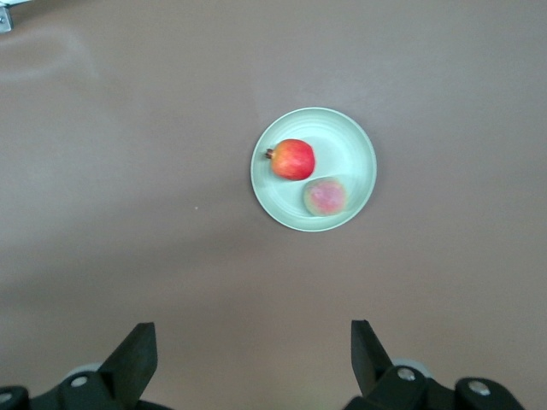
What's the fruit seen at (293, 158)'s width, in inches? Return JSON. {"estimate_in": 3.0}
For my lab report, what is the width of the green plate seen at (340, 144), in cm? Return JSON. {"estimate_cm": 22.8}
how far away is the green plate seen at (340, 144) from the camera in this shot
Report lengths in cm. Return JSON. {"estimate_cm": 60.8}
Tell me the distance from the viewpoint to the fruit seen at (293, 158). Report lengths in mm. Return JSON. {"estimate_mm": 562}
